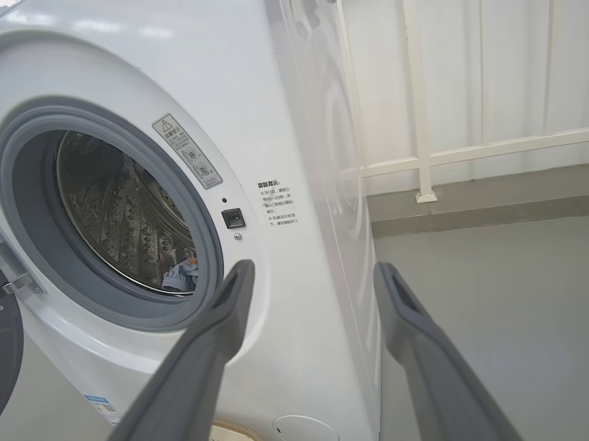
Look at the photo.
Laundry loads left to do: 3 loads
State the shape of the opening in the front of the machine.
The opening is round.
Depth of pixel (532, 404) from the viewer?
42 centimetres
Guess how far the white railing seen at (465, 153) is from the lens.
79 centimetres
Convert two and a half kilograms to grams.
2,500 grams
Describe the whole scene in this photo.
A white front-loading washing machine stands with its round door open, showing a metal drum with some bluish fabric inside. Two dark gripper fingers reach in from the bottom of the view. To the right are a grey floor and a pale railing against a white background.
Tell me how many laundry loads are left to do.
There are 3 loads left to do.
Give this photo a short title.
Gripper facing an open washing machine
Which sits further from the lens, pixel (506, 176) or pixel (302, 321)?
Pixel (506, 176)
